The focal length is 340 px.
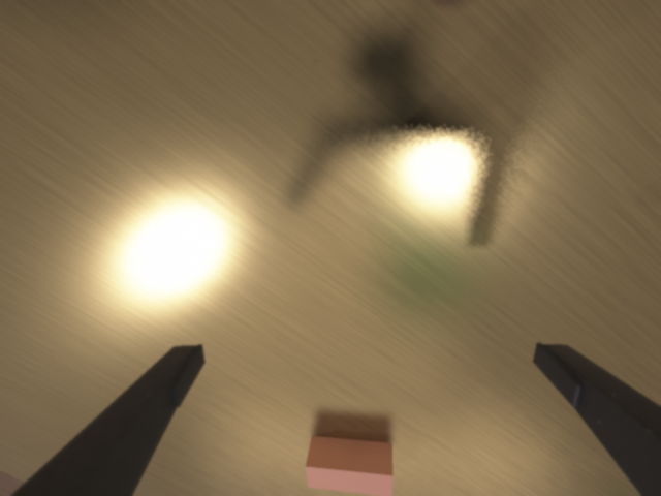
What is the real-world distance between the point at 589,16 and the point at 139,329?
25.7 cm

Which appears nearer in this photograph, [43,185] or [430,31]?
[430,31]

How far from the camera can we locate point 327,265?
169 mm

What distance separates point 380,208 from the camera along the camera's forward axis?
152 mm

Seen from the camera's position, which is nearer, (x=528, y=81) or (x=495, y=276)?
(x=528, y=81)

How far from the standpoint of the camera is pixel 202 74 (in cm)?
13.6

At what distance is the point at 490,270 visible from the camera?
6.23 inches

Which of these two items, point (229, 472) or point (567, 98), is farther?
point (229, 472)

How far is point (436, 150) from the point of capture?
5.41 inches

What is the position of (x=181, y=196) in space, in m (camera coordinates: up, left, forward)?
(0.024, 0.071, 0.163)

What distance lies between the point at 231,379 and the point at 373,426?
0.315 ft

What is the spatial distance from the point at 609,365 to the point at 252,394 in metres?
0.202

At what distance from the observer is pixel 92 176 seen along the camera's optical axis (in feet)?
0.538

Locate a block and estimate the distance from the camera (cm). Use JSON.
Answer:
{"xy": [350, 465], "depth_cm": 21.3}

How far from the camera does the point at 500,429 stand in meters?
0.205

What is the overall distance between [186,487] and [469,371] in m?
0.260

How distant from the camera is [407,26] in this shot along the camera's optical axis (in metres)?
0.120

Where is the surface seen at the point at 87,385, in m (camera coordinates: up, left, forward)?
(-0.098, 0.173, 0.241)
